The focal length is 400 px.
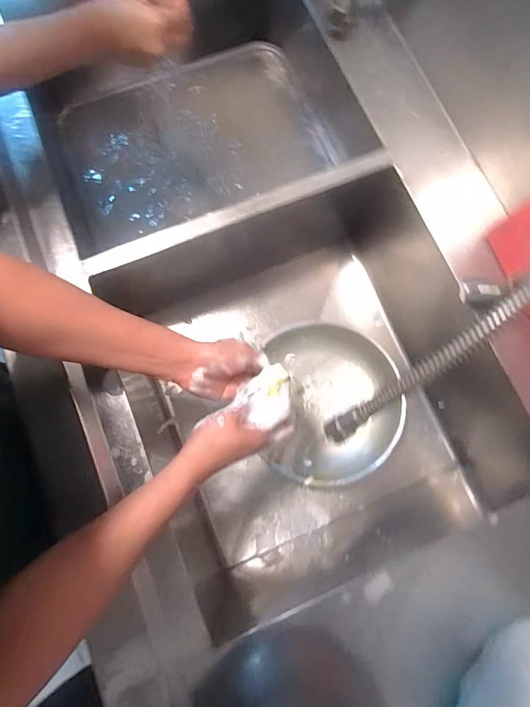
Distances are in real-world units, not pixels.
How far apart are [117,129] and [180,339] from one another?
49.6 centimetres

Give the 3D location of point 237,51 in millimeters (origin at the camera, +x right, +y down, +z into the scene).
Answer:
(-55, -565, 714)

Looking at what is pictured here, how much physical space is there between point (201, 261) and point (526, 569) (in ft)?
2.05

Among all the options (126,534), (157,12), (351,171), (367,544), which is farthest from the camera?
(367,544)

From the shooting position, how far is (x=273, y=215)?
0.69m

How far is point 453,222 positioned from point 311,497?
1.605ft

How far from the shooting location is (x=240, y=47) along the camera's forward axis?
71.3 centimetres

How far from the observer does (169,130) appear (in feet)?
2.24

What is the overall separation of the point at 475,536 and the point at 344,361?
305 mm

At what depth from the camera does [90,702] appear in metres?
1.12

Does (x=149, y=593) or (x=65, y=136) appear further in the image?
(x=65, y=136)

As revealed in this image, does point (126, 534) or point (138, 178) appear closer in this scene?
point (126, 534)

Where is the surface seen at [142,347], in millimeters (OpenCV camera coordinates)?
(-128, -7, 402)

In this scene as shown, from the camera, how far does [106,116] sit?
67.9 cm

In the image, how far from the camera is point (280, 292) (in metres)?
0.74

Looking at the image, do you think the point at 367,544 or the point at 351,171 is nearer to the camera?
the point at 351,171

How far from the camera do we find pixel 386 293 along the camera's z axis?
0.78m

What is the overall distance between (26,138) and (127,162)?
0.575 ft

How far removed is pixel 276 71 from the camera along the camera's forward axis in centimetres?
71.5

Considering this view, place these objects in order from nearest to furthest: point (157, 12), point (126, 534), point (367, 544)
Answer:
point (126, 534) < point (157, 12) < point (367, 544)

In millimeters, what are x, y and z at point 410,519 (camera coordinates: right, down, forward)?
(232, 265, 661)

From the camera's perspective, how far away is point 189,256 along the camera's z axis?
0.67 m

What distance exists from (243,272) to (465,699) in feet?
2.09
